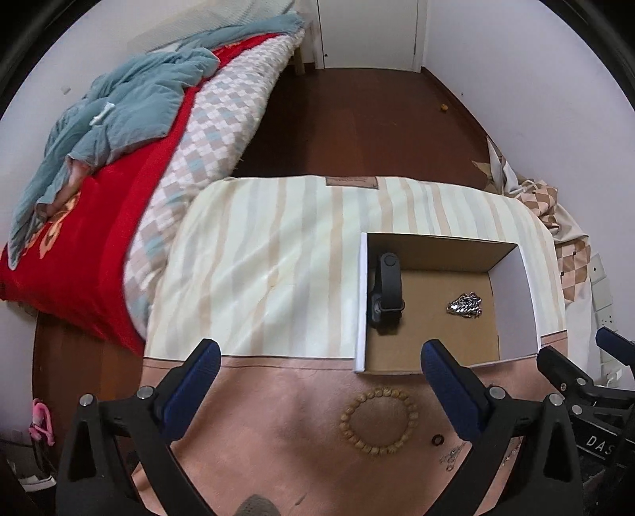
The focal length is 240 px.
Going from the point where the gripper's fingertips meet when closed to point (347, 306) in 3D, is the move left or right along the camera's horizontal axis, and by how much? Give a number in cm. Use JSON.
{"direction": "right", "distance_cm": 3.0}

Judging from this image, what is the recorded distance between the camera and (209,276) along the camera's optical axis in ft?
0.910

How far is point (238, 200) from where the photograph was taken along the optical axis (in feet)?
1.079

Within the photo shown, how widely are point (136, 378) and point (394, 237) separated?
0.948 m

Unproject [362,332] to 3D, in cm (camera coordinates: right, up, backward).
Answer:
(3.2, -4.6, -17.4)

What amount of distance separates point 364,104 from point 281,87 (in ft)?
2.190

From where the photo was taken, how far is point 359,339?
0.173m

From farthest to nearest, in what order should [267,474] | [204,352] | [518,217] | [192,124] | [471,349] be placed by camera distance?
[192,124] → [518,217] → [471,349] → [267,474] → [204,352]

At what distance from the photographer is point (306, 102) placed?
4.116ft

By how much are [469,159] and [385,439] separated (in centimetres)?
126.0

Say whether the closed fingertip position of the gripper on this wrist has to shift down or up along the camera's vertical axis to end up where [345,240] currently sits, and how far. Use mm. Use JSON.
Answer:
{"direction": "up", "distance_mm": 68}

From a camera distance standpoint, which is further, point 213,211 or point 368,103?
point 368,103

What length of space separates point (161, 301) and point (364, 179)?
0.326m

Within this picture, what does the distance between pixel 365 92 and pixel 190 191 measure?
1502 mm

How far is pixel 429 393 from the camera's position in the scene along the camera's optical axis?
207 millimetres

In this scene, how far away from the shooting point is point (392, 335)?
0.236 meters

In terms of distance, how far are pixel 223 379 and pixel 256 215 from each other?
209mm

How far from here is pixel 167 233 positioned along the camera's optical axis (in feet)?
1.009

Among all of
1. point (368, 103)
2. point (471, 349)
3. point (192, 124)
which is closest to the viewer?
point (471, 349)

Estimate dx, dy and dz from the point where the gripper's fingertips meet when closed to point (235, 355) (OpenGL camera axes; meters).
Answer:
(-0.083, -0.052, -0.092)

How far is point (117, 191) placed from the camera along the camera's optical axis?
0.306m

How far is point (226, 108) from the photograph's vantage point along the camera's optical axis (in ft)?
1.489

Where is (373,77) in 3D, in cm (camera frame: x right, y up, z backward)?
(41.7, 147.1, -141.4)

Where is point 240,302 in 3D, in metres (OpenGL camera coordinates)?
(-0.087, -0.037, -0.260)

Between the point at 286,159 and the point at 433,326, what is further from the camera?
the point at 286,159

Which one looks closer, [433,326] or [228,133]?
[433,326]

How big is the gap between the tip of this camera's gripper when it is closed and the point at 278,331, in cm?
12.1
